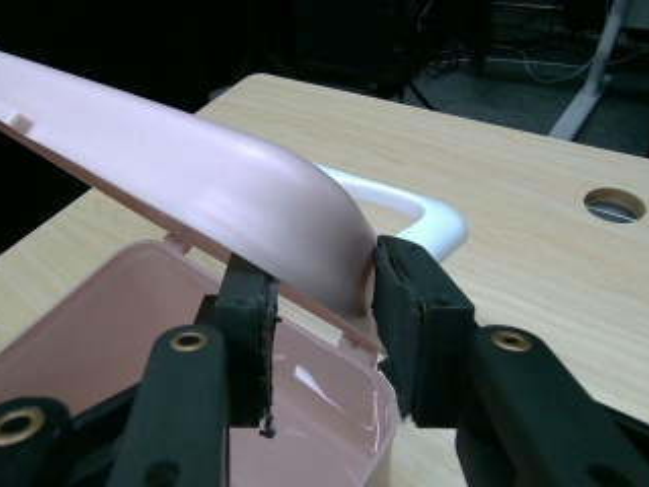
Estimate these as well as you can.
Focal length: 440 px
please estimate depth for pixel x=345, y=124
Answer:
around 592 mm
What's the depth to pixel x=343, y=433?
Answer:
around 312 mm
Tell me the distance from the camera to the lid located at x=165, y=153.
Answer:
around 84 mm
